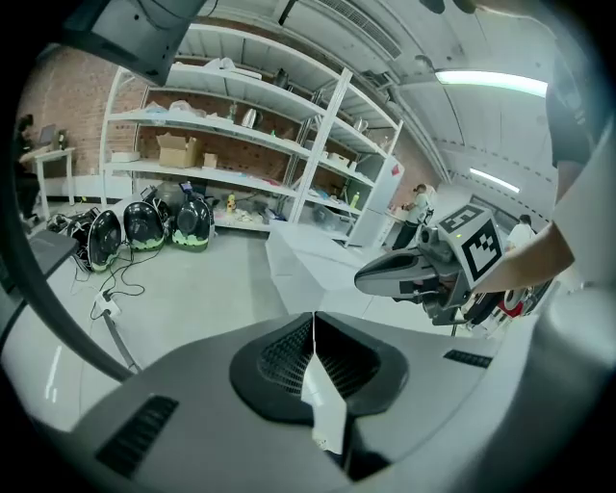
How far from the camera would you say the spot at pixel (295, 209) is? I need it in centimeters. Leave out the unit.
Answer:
152.5
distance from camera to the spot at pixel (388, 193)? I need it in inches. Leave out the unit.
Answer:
82.0
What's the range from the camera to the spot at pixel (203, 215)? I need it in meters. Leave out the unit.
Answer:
0.984
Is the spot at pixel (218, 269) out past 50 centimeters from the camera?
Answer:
yep
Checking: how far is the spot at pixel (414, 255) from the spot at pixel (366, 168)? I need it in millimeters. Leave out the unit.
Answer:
2258
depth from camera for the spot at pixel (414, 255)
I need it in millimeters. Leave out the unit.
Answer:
188
